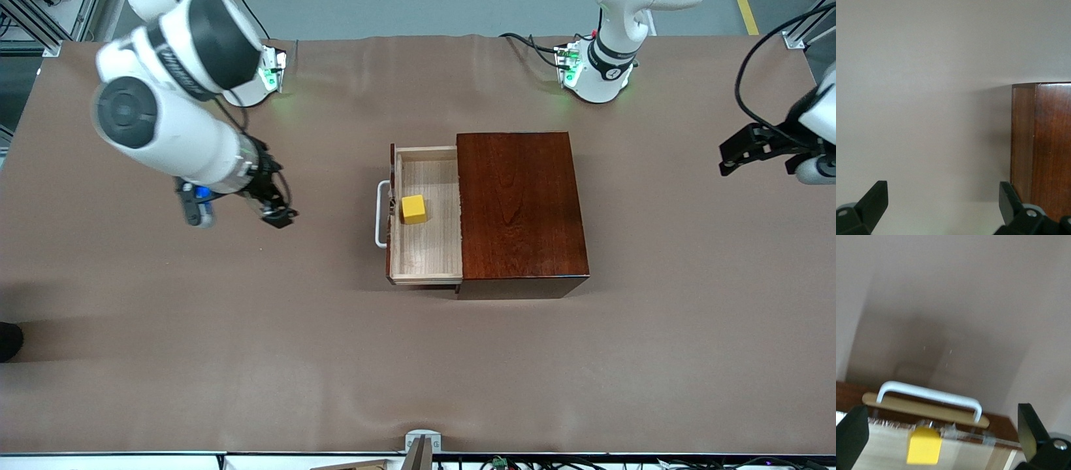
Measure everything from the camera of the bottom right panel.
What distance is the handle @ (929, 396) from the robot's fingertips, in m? 0.231 m
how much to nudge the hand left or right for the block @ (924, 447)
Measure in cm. Left by 4.2 cm
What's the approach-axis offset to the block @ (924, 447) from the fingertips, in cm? 20.3 cm
